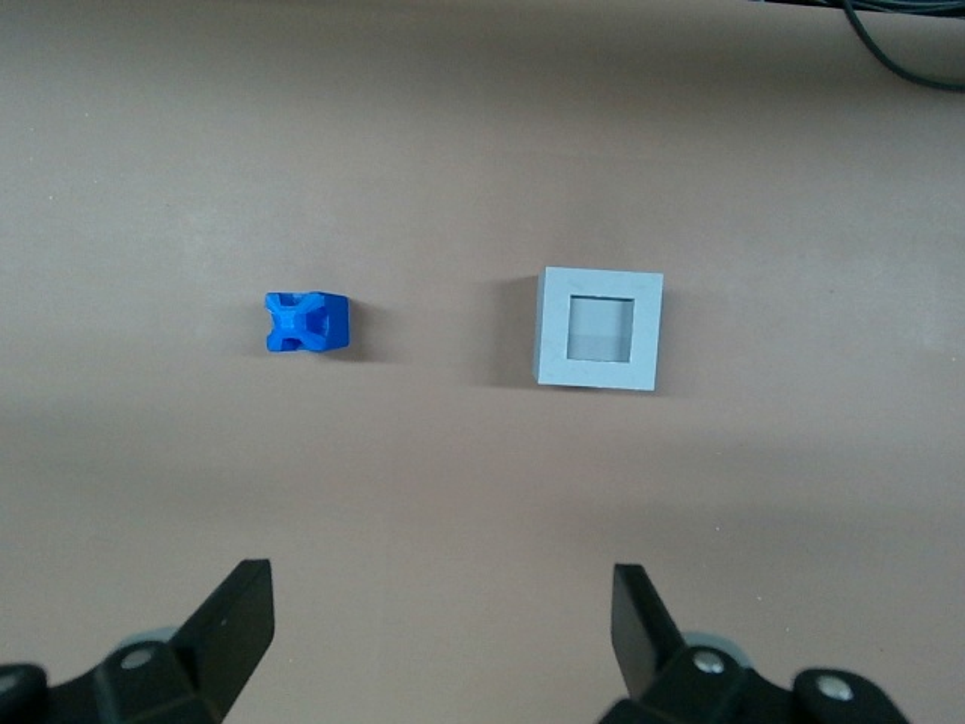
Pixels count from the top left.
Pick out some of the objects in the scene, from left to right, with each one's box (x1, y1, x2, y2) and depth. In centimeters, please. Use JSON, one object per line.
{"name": "small blue block", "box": [265, 291, 350, 353], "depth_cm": 45.0}
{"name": "light blue square block", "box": [534, 267, 663, 391], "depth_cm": 44.8}

